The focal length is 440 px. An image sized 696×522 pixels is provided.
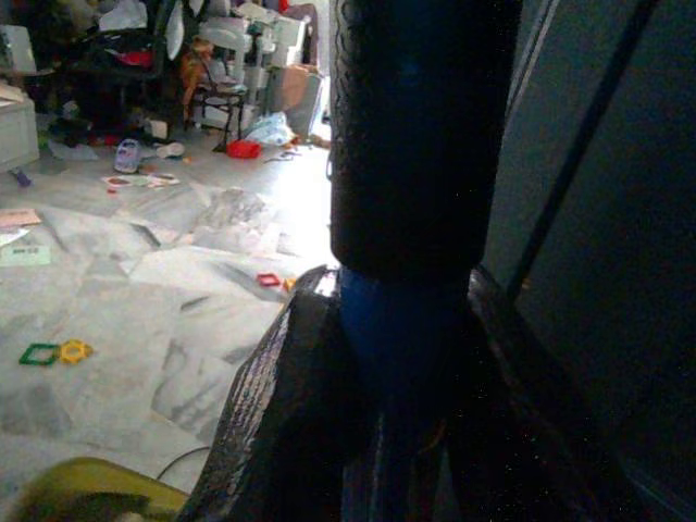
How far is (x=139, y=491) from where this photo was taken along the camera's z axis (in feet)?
1.80

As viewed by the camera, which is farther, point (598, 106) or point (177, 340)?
point (177, 340)

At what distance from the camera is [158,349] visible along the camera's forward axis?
3.683 ft

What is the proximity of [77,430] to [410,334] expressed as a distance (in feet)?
3.46

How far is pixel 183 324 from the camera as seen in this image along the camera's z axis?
1.22 meters

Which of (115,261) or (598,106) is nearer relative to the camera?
(598,106)

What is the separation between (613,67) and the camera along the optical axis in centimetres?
30.4

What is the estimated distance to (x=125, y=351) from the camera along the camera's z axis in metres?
1.09

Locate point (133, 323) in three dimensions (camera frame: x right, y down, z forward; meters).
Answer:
(-0.580, 0.183, 1.186)

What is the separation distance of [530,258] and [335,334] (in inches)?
13.32

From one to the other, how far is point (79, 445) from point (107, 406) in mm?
99

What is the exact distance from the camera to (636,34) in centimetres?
29.3

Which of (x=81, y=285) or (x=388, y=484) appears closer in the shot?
(x=388, y=484)

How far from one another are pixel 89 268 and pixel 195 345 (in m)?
0.48

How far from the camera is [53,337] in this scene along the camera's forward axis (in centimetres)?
108.6

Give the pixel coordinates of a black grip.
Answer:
[409,141]

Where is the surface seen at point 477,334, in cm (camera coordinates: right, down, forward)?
(2.0, 1.2, 6.8)

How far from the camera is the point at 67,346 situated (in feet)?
3.52
